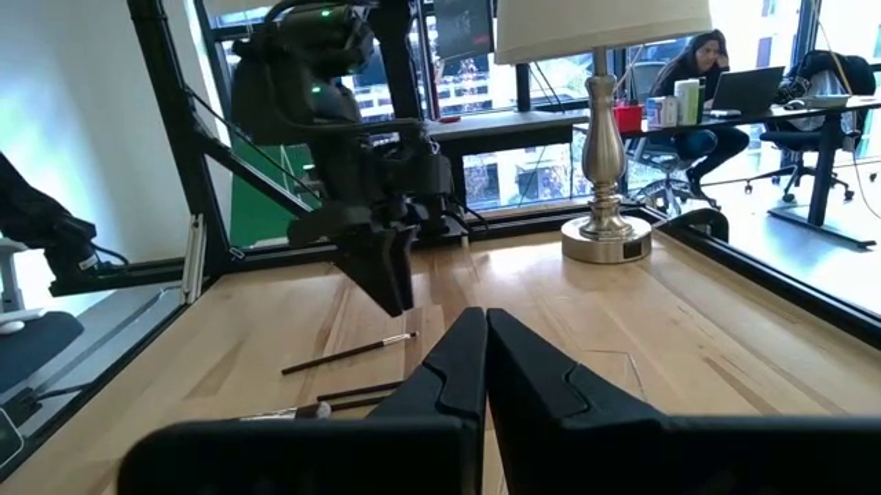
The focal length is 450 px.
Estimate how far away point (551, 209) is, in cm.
83.9
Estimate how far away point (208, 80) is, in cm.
321.4
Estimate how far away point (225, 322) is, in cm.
57.7
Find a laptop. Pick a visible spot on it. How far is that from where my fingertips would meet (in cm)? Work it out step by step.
Where the fingertips would meet: at (492, 325), depth ≈ 10.9 cm
Laptop: at (748, 88), depth ≈ 258.6 cm
Ahead = object depth − fingertip depth = 258.6 − 10.9 = 247.7 cm
Right of the fingertips ≈ 173.5 cm
Down from the fingertips ≈ -95.5 cm
Straight-line distance = √(ahead² + right² + down²) = √(247.7² + 173.5² + (-95.5)²) = 317.1 cm
